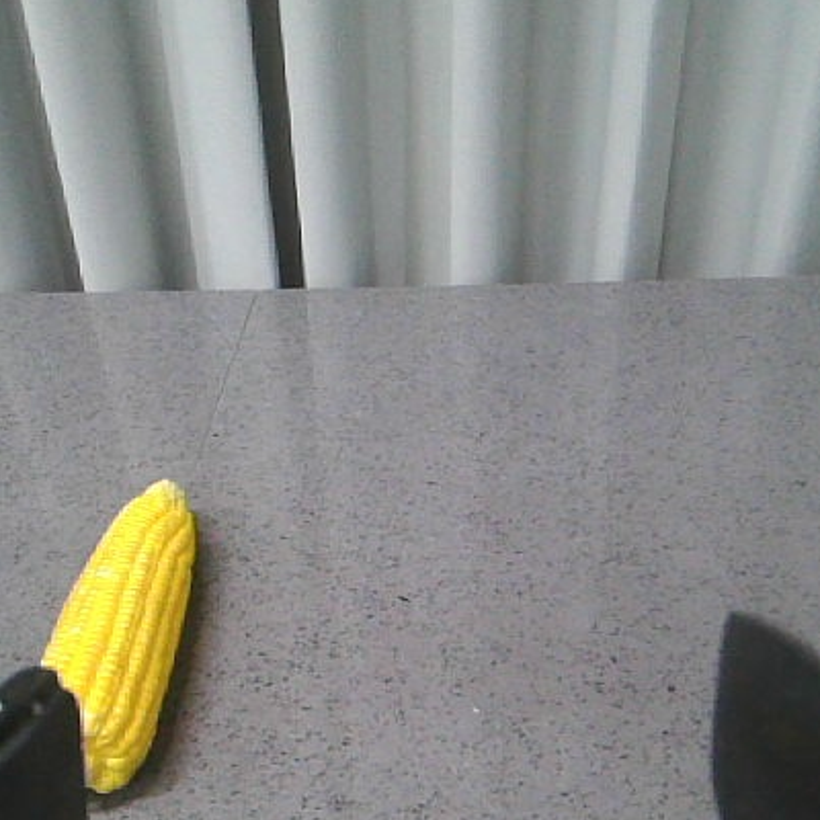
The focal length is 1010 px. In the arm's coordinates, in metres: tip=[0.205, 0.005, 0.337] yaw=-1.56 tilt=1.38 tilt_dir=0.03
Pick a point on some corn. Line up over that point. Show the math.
Corn: pixel (111, 652)
Where the gripper would land: below the picture
Offset right in the picture ~ -0.125 m
Offset up in the picture ~ 0.209 m
Picture right, in the arm's axes = (cos(yaw), sin(yaw)) = (cos(-1.56), sin(-1.56)) = (0.011, -1.000)
Picture up, in the arm's axes = (-sin(yaw), cos(yaw)) = (1.000, 0.011)
Move = offset right * picture right + offset up * picture up = -0.125 * (0.011, -1.000) + 0.209 * (1.000, 0.011) = (0.208, 0.127) m
Target = tip + move = (0.205, 0.005) + (0.208, 0.127) = (0.413, 0.132) m
Distance to move = sqrt(0.208**2 + 0.127**2) = 0.244 m
Lined up already (within 0.02 m)? 0.244 >= 0.02, so no
